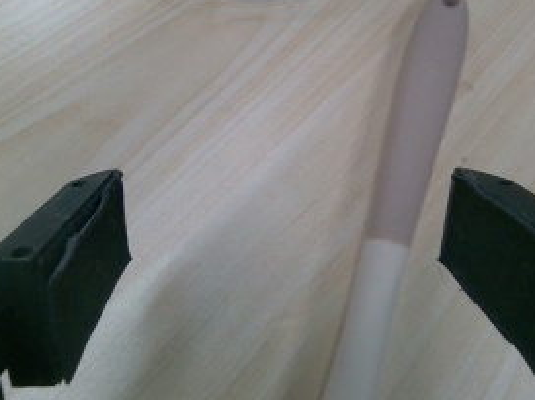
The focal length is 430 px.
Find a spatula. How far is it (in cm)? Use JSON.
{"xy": [405, 174], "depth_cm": 16.8}
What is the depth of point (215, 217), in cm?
15.6
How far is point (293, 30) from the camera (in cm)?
19.2
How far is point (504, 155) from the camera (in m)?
0.17
